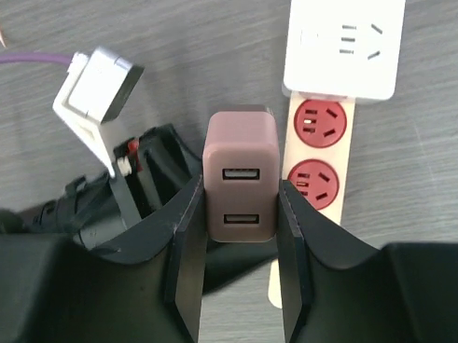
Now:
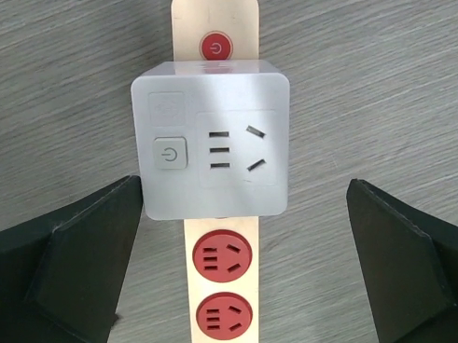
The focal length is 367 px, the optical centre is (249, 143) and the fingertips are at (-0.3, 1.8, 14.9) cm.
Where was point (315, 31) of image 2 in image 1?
[411, 14]
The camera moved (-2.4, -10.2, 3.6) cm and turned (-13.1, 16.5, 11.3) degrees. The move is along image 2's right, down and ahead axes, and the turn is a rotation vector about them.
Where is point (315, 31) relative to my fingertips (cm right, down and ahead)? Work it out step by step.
Same point in image 1: (411, 14)
Lens distortion: small
Corrected for the turn = (411, 14) rotated by (13.1, -16.5, -11.3) degrees = (271, -98)
Parallax in y = -98 − 31 = -129 px
Pixels from centre = -98 − 143 = -241 px
Depth = (focal length × move down − pixels from centre × move ahead) / parallax = (367 × (-10.2) − (-241) × 3.6) / (-129) = (-3743.4 − (-867.6)) / (-129) = -2875.8 / (-129) = 22.3 cm
Right of the camera = (x − centre x) × depth / focal length = (315 − 249) × 22.3 / 367 = 4.0 cm
Down from the camera = (y − centre y) × depth / focal length = (31 − 143) × 22.3 / 367 = -6.8 cm
Offset = (right, down, depth) − fingertips = (4.0, -6.8, 22.3) − (-0.3, 1.8, 14.9) = (4.3, -8.6, 7.4) cm
Between the fingers? no
